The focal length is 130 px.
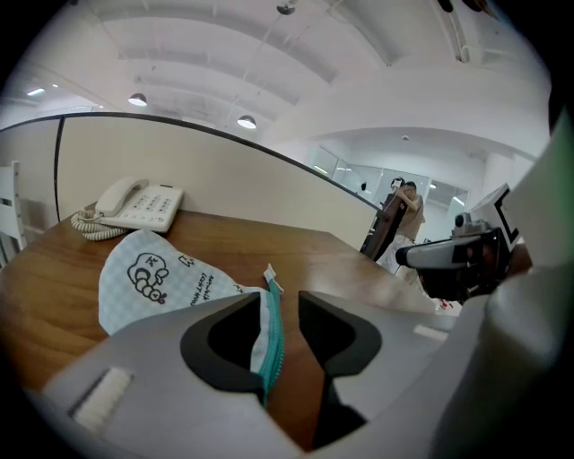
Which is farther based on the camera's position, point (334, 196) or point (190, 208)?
point (334, 196)

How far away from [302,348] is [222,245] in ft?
0.813

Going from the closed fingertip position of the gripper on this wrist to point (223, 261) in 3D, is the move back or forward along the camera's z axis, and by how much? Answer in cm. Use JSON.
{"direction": "forward", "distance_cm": 12.7}

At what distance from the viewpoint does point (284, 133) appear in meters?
3.783

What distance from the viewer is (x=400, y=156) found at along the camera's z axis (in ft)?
8.972

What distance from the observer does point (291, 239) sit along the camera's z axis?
462 millimetres

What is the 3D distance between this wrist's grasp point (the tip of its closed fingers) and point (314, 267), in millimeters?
234

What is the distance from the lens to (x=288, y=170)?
0.500 m

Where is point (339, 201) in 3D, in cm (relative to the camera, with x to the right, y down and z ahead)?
(29.9, -14.1, 70.7)

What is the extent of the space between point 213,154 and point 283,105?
4582mm

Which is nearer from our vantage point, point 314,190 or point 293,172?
point 293,172

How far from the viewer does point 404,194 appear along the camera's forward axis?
122.7 centimetres

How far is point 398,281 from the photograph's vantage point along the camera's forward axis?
0.404m

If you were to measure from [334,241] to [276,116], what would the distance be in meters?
5.087

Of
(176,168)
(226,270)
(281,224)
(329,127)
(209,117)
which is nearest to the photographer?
(226,270)

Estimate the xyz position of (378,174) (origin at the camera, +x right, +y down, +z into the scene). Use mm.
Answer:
(2809, -1586, 3473)

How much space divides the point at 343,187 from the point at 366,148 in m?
3.993

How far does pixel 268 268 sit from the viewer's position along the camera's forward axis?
260mm

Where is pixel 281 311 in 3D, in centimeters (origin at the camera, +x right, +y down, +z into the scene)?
(-0.5, 12.2, 17.6)

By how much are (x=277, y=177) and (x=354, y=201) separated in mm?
545

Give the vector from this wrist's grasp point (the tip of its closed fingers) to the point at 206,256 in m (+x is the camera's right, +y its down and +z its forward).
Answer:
(-0.154, 0.003, 0.120)

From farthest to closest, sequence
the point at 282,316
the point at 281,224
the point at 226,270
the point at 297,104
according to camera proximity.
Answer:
the point at 297,104 > the point at 281,224 > the point at 226,270 > the point at 282,316

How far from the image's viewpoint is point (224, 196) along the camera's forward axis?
1.399ft

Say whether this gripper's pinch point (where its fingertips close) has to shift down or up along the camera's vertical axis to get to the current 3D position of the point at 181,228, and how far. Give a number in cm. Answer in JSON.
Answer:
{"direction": "up", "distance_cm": 5.0}

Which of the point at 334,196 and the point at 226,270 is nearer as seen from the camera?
the point at 226,270

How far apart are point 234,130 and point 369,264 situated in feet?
18.412

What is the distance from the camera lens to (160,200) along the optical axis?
0.818ft
